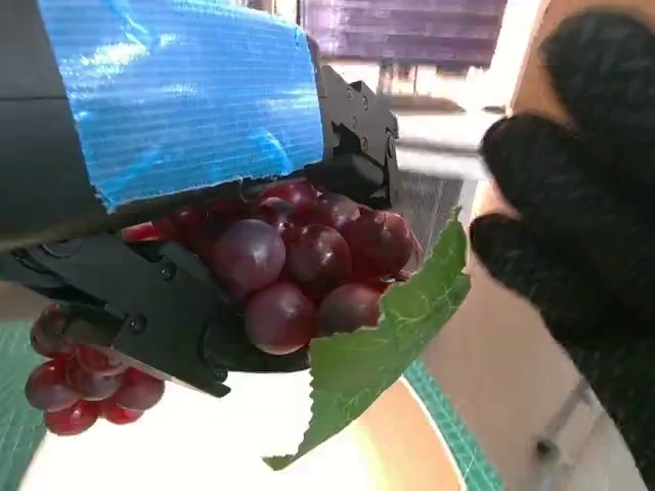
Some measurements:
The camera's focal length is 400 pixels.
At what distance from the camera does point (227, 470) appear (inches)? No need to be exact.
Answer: The distance from the camera to point (227, 470) comes out to 11 in.
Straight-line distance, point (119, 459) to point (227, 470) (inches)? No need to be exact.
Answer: The real-world distance between point (119, 459) and point (227, 470) is approximately 3 in.
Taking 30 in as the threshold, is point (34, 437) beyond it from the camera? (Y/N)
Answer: N
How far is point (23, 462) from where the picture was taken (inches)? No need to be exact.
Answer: The camera depth at point (23, 462) is 11 in.
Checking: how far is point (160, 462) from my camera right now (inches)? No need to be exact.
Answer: Point (160, 462) sits 11 in from the camera.
